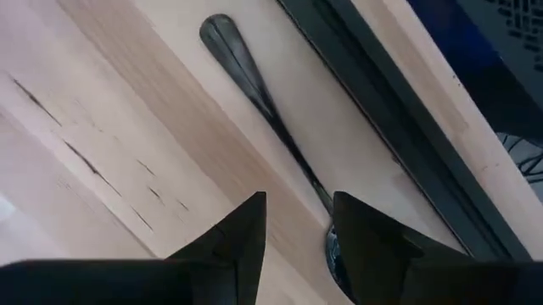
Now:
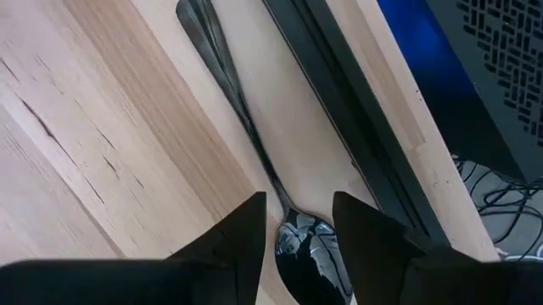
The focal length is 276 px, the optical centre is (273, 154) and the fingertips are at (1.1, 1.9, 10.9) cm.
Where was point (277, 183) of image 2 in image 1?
[321, 190]
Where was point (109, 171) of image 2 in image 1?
[153, 198]
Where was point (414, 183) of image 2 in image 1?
[463, 169]
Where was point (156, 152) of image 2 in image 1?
[195, 173]
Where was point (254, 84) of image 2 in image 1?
[278, 84]
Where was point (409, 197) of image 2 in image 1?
[458, 184]
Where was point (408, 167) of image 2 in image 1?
[454, 154]
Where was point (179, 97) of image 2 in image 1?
[209, 114]
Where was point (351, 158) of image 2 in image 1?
[392, 152]
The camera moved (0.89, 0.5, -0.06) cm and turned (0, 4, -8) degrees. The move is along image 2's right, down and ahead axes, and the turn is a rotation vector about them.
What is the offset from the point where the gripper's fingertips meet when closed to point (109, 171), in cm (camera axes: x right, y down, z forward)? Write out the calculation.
In image 1: (153, 198)
Lens distortion: small
With the camera's turn undone = (153, 198) rotated by (0, -4, 8) degrees = (124, 180)
Disparity in x = 124 - 109 = 15 px
Pixels from centre = 124 - 273 = -149 px
Depth = (focal length × move right - pixels from centre × move ahead) / disparity = (276 × 0.89 - (-149) × (-0.06)) / 15 = (245.64 - 8.94) / 15 = 236.7 / 15 = 15.8 cm
Right of the camera = (x - centre x) × depth / focal length = (109 - 273) × 15.8 / 276 = -9.4 cm
Down from the camera = (y - centre y) × depth / focal length = (171 - 154) × 15.8 / 276 = 1.0 cm
From the fingertips = (right, down, depth) - fingertips = (-9.4, 1.0, 15.8) - (1.1, 1.9, 10.9) = (-10.5, -0.9, 4.9) cm
Is that point where the fingertips would close? no
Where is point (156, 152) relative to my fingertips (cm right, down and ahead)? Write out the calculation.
In image 1: (195, 173)
Lens distortion: small
With the camera's turn undone = (195, 173) rotated by (0, -4, 8) degrees = (172, 161)
Disparity in x = 172 - 156 = 16 px
Pixels from centre = 172 - 273 = -101 px
Depth = (focal length × move right - pixels from centre × move ahead) / disparity = (276 × 0.89 - (-101) × (-0.06)) / 16 = (245.64 - 6.06) / 16 = 239.58 / 16 = 15.0 cm
Right of the camera = (x - centre x) × depth / focal length = (156 - 273) × 15.0 / 276 = -6.4 cm
Down from the camera = (y - centre y) × depth / focal length = (152 - 154) × 15.0 / 276 = -0.1 cm
From the fingertips = (right, down, depth) - fingertips = (-6.4, -0.1, 15.0) - (1.1, 1.9, 10.9) = (-7.5, -2.0, 4.1) cm
Is that point where the fingertips would close? no
